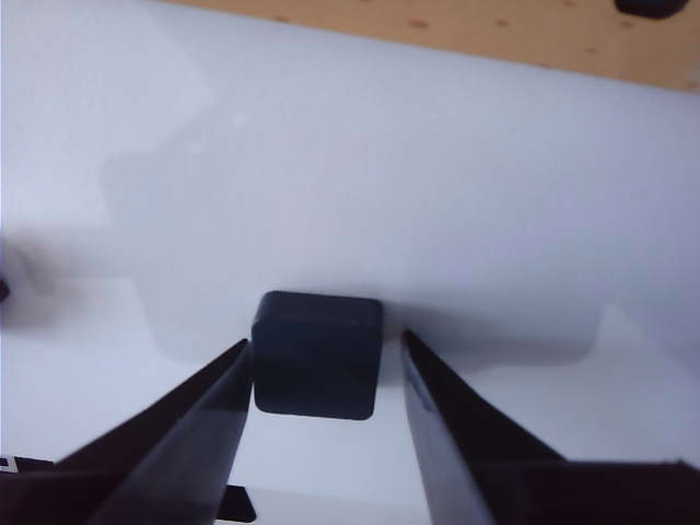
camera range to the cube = 0.114 metres
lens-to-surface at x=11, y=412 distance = 0.144 metres
